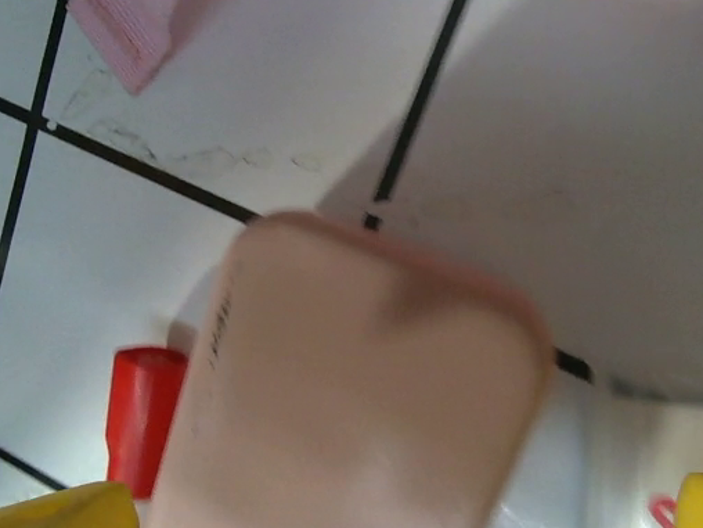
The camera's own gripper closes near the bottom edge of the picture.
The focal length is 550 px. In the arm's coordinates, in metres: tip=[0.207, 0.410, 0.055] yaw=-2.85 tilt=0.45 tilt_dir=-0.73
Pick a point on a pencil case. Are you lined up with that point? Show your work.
Pencil case: at (349, 440)
Going straight down, the gripper lands at: (417, 479)
Error right in the picture ≈ -0.014 m
Error up in the picture ≈ 0.007 m
Picture right, in the arm's axes = (cos(yaw), sin(yaw)) = (cos(-2.85), sin(-2.85)) = (-0.958, -0.287)
Picture up, in the arm's axes = (-sin(yaw), cos(yaw)) = (0.287, -0.958)
Move = error right × picture right + error up × picture up = -0.014 × (-0.958, -0.287) + 0.007 × (0.287, -0.958) = (0.015, -0.003) m
Goal = tip + move = (0.207, 0.410) + (0.015, -0.003) = (0.222, 0.407) m
Length of the move = √(0.015² + (-0.003)²) = 0.015 m
Lined up (within 0.02 m)? 0.015 < 0.02, so yes
